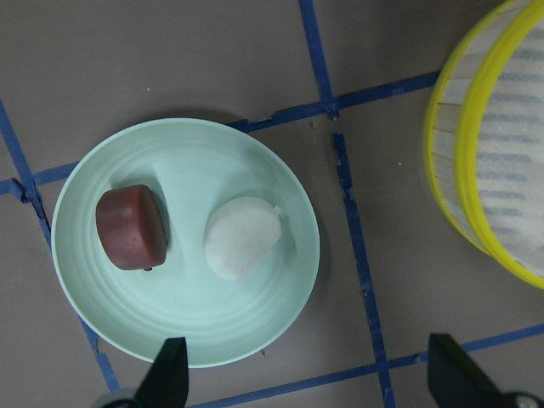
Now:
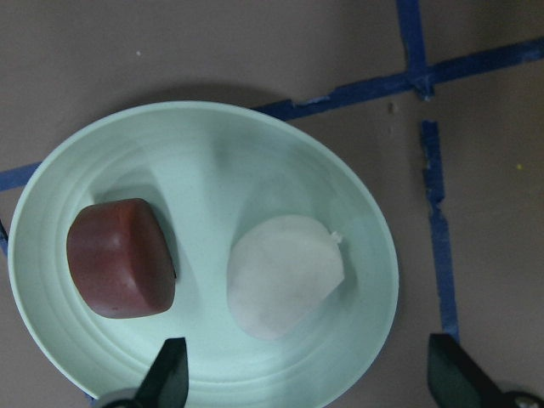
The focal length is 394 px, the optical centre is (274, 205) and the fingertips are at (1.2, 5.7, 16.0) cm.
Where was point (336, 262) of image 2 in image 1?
[277, 226]
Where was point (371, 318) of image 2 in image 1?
[305, 271]
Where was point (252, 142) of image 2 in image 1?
[221, 146]
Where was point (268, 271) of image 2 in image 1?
[230, 229]
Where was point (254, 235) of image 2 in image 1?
[222, 208]
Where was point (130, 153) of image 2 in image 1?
[139, 154]
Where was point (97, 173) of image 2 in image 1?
[116, 169]
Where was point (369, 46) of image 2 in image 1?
[295, 86]
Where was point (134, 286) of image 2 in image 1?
[141, 240]
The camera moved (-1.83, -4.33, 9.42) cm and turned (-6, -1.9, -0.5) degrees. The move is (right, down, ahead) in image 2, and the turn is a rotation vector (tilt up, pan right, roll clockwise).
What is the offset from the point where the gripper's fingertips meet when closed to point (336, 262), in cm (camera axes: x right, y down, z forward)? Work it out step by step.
Same point in image 1: (277, 226)
Lens distortion: small
With the camera's turn undone = (277, 226) rotated by (6, 1.9, 0.5) degrees = (290, 185)
Parallax in y = 185 - 262 = -77 px
Pixels from centre = 185 - 205 = -20 px
Depth = (focal length * move down - pixels from centre * move ahead) / parallax = (394 * (-4.33) - (-20) * 9.42) / (-77) = (-1706.02 - (-188.4)) / (-77) = -1517.62 / (-77) = 19.7 cm
Right of the camera = (x - centre x) * depth / focal length = (336 - 274) * 19.7 / 394 = 3.1 cm
Down from the camera = (y - centre y) * depth / focal length = (262 - 205) * 19.7 / 394 = 2.8 cm
From the fingertips = (right, down, depth) - fingertips = (3.1, 2.8, 19.7) - (1.2, 5.7, 16.0) = (1.9, -2.9, 3.7) cm
Between the fingers? no
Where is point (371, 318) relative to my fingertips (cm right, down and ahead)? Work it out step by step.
Same point in image 1: (305, 271)
Lens distortion: small
With the camera's turn undone = (305, 271) rotated by (6, 1.9, 0.5) degrees = (317, 230)
Parallax in y = 230 - 318 = -88 px
Pixels from centre = 230 - 205 = 25 px
Depth = (focal length * move down - pixels from centre * move ahead) / parallax = (394 * (-4.33) - 25 * 9.42) / (-88) = (-1706.02 - 235.5) / (-88) = -1941.52 / (-88) = 22.1 cm
Right of the camera = (x - centre x) * depth / focal length = (371 - 274) * 22.1 / 394 = 5.4 cm
Down from the camera = (y - centre y) * depth / focal length = (318 - 205) * 22.1 / 394 = 6.3 cm
From the fingertips = (right, down, depth) - fingertips = (5.4, 6.3, 22.1) - (1.2, 5.7, 16.0) = (4.2, 0.6, 6.1) cm
Between the fingers? no
